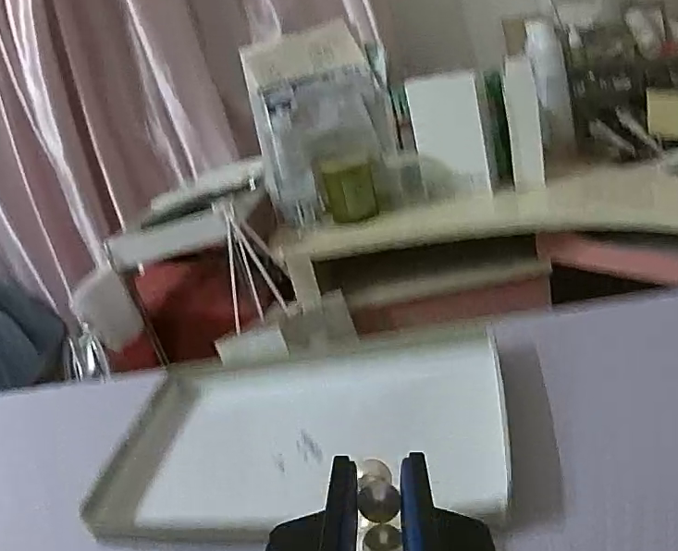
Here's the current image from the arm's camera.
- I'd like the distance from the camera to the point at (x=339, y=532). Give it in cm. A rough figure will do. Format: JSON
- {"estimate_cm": 9}
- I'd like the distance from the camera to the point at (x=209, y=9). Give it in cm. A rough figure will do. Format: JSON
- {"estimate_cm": 106}
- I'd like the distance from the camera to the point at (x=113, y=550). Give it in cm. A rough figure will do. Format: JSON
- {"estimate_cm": 35}
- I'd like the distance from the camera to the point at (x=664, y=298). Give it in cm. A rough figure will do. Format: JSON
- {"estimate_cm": 45}
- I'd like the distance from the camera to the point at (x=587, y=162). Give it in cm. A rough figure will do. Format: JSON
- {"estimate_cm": 88}
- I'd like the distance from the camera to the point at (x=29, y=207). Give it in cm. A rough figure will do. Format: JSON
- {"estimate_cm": 118}
